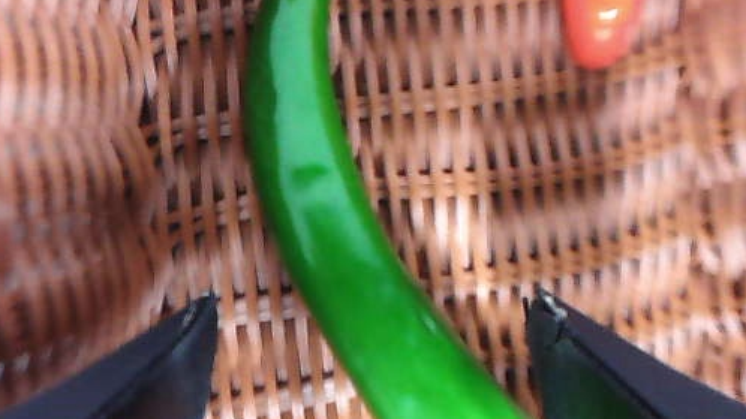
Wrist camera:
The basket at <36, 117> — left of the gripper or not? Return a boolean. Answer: True
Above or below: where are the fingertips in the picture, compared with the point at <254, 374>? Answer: Above.
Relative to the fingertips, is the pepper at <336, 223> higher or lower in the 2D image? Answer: Higher.
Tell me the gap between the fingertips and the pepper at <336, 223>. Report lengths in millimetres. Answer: Roughly 19 millimetres.
